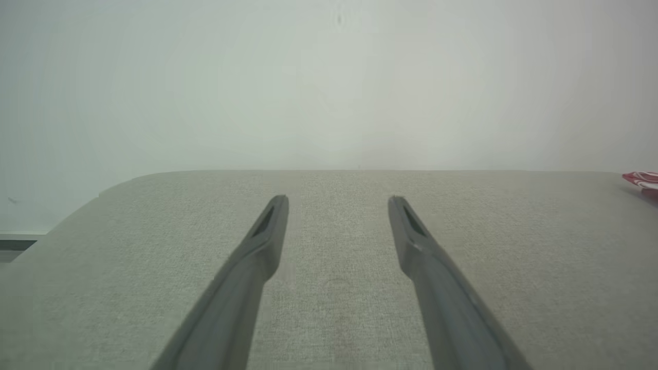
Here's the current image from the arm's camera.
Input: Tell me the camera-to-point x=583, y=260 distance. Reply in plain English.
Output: 24.8 cm.
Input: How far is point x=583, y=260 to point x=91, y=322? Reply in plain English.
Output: That's roughly 46.5 cm.
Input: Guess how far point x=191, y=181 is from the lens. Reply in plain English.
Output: 39.7 cm.
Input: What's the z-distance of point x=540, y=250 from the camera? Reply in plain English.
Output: I'd say 25.9 cm.
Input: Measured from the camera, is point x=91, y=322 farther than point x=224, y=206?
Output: No.
